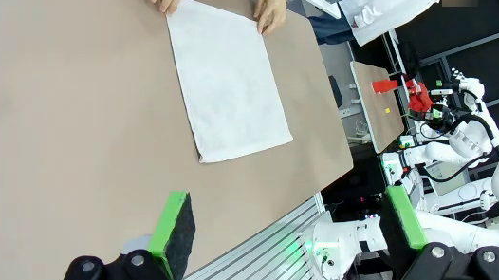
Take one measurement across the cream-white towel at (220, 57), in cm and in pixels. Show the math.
Real size ~ 34.1 cm
Edge pixels: (206, 5), (247, 154)
Apparent size = sqrt((247 - 206)**2 + (154 - 5)**2) = 155 px
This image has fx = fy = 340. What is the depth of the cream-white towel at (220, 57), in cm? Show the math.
Distance from the camera = focal length * real size / apparent size = 340 * 34.1 / 155 = 74.8 cm
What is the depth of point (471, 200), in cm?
300.1
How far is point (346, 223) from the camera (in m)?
1.058
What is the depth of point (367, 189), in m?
2.139
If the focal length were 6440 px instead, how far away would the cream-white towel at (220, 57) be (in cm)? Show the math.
Distance from the camera = focal length * real size / apparent size = 6440 * 34.1 / 155 = 1416.8 cm
